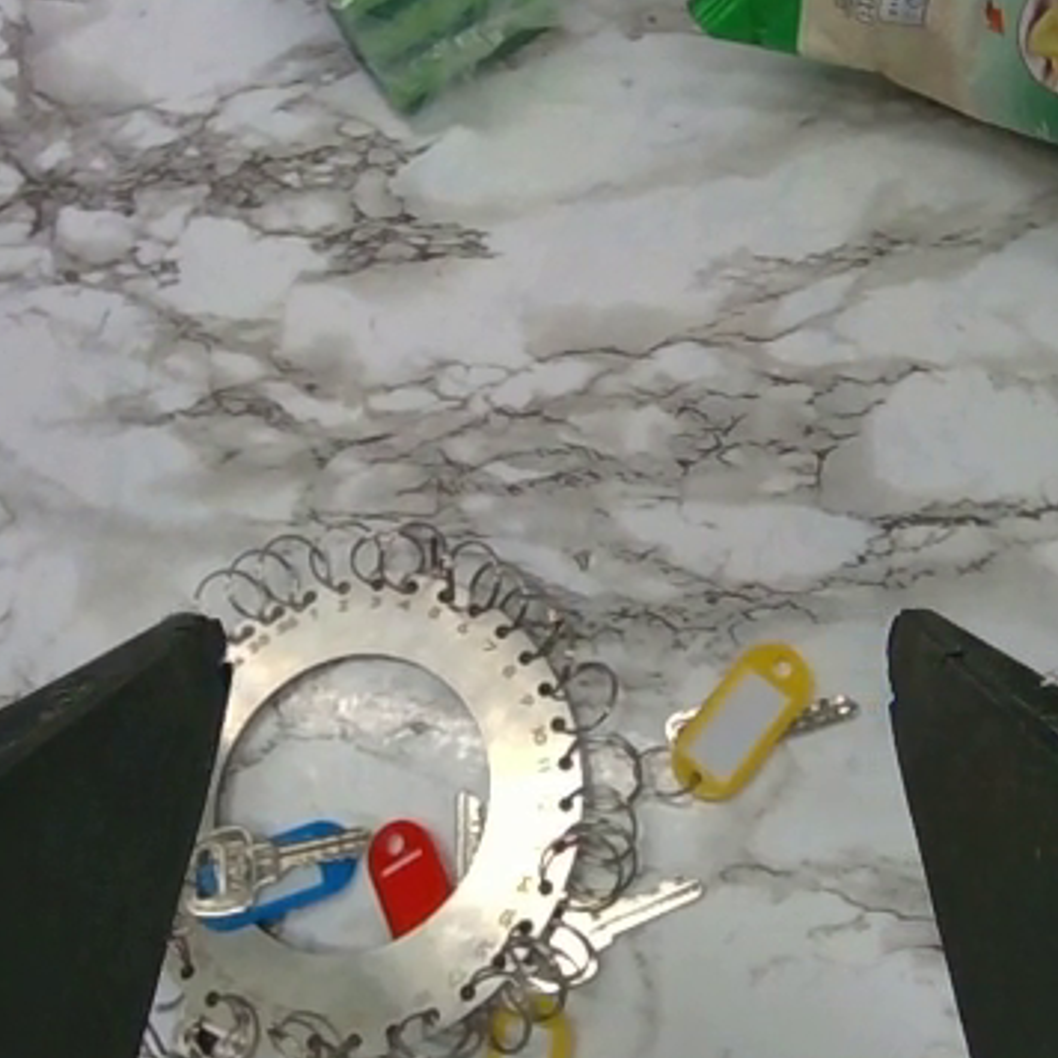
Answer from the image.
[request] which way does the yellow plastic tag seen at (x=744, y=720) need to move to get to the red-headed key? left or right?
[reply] Left.
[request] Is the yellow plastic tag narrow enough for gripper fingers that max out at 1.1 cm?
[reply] No.
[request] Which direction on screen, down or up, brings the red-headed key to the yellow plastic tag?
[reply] Up.
